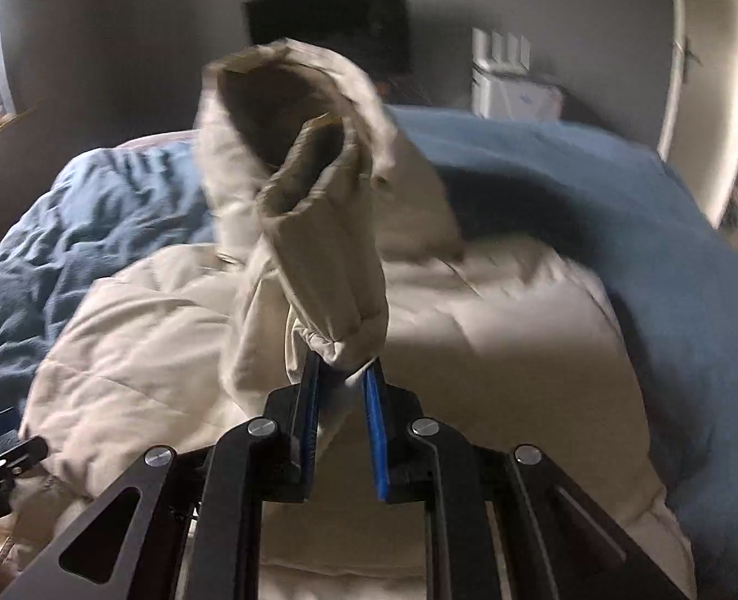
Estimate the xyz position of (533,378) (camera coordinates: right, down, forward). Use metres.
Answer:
(0.112, 0.054, 0.206)

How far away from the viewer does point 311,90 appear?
1.114 ft

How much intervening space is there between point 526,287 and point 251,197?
274mm

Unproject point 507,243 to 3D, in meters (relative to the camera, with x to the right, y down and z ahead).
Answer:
(0.142, -0.055, 0.321)

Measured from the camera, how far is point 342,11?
1.012m

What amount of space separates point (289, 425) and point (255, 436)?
1.1 cm

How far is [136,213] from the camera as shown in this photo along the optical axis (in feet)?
1.425

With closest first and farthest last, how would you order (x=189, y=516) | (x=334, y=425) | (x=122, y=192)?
1. (x=189, y=516)
2. (x=334, y=425)
3. (x=122, y=192)

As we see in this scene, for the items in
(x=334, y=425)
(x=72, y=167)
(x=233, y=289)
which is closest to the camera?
(x=334, y=425)

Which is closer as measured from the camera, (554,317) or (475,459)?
(475,459)

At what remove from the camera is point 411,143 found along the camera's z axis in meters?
0.288

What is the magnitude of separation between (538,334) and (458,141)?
376 millimetres

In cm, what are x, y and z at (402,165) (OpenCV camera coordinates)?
(3.0, -11.5, 27.5)

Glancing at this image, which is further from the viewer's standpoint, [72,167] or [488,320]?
[72,167]

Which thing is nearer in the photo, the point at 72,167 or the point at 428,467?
the point at 428,467

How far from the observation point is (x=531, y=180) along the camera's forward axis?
373mm

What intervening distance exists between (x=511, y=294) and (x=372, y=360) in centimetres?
19.8

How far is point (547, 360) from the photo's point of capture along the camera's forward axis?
214 mm

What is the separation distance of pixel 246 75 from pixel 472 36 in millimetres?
1356

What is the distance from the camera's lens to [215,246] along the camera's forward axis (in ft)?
1.230

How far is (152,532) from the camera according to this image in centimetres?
4.1

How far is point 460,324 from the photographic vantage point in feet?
0.803

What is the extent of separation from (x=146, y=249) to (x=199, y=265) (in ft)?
0.444
